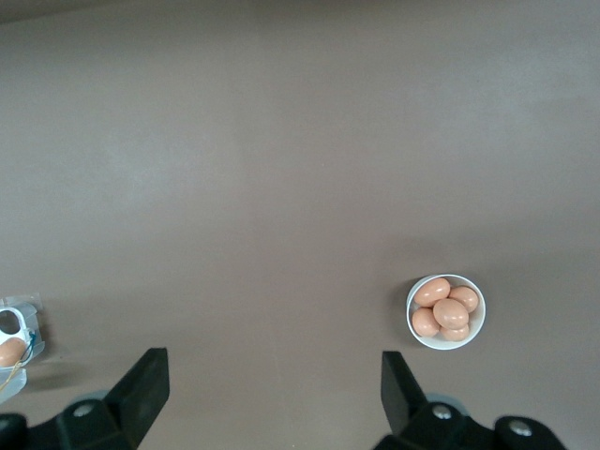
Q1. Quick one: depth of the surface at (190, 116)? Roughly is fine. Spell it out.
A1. fifty-six centimetres

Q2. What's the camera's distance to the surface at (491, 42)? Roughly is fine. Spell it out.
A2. fifty-four centimetres

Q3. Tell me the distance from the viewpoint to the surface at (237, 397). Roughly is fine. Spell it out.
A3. sixty-two centimetres

